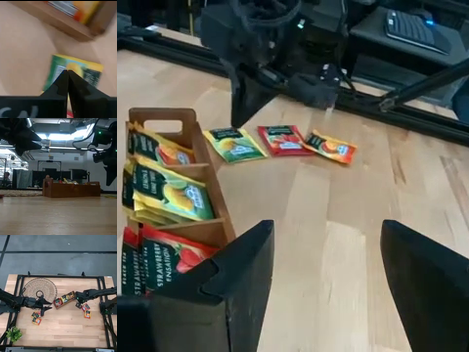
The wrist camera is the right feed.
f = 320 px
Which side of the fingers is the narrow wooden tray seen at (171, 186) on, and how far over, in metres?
Close to 0.116 m to the left.
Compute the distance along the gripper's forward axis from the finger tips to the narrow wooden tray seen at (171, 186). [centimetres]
The narrow wooden tray seen at (171, 186): 16.3 cm.
